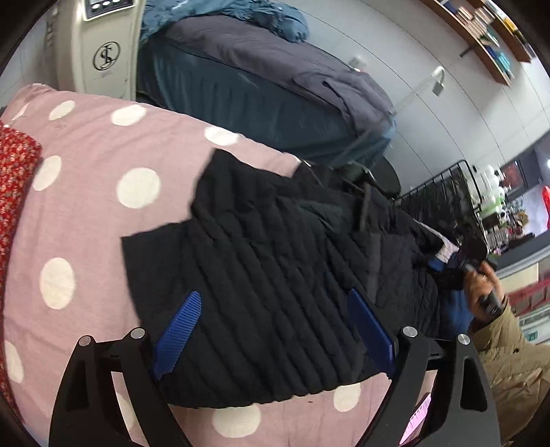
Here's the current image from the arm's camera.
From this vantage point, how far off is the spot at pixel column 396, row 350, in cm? 6.5 centimetres
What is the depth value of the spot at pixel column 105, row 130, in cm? 27.2 centimetres
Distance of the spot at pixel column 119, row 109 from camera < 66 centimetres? yep
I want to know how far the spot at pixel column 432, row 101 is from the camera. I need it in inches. 31.7 inches
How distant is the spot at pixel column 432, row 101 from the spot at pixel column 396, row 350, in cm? 142.9 centimetres
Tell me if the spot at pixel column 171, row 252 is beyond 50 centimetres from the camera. nope
